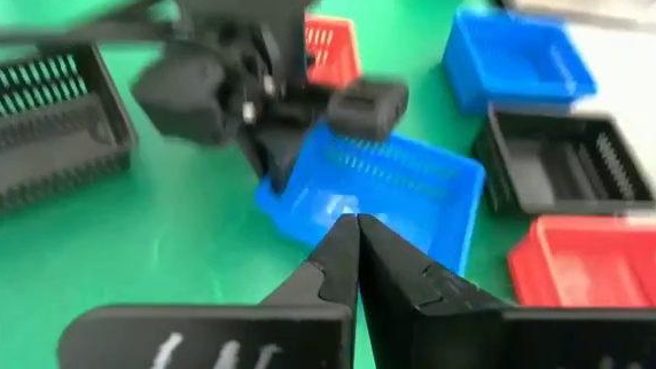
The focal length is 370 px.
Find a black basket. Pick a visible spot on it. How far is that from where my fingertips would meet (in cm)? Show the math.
Where the fingertips would meet: pixel (354, 230), depth ≈ 10.9 cm
Black basket: pixel (44, 138), depth ≈ 30.9 cm
Forward = object depth − fingertip depth = 30.9 − 10.9 = 20.0 cm
Right of the fingertips ≈ -23.9 cm
Down from the fingertips ≈ -4.2 cm
Straight-line distance = √(forward² + right² + down²) = √(20.0² + (-23.9)² + (-4.2)²) = 31.4 cm
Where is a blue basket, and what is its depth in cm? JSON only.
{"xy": [513, 61], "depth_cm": 48.4}
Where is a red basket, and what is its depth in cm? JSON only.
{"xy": [588, 261], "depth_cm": 35.2}
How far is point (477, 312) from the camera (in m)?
0.041
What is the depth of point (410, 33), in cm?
48.2
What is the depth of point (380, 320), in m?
0.080
